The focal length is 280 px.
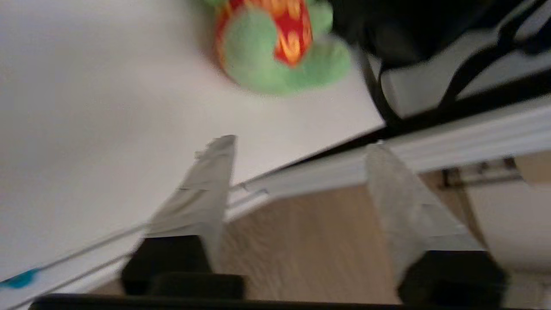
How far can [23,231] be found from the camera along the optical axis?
141 mm

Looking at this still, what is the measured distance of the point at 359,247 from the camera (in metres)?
1.14

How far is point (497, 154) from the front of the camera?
0.34 meters

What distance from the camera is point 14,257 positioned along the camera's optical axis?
137 mm

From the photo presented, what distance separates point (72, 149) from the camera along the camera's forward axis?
6.50 inches

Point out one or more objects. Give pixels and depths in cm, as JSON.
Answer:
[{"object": "green toy", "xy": [280, 48], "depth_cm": 22.0}]

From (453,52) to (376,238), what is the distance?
1020mm

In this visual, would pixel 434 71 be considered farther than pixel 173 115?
Yes

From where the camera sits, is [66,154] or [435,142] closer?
[66,154]

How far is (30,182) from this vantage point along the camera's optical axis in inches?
5.86

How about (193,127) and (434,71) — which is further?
(434,71)

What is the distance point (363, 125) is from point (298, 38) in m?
0.19

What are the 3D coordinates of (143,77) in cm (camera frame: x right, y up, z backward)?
(-9.7, 6.0, -20.6)

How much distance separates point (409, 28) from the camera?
321mm

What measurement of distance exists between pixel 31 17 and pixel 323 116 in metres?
0.27

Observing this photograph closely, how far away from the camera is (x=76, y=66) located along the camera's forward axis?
0.18 m

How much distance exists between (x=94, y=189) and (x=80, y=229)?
0.02m

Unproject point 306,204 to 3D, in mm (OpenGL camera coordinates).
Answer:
(112, -166, -1012)
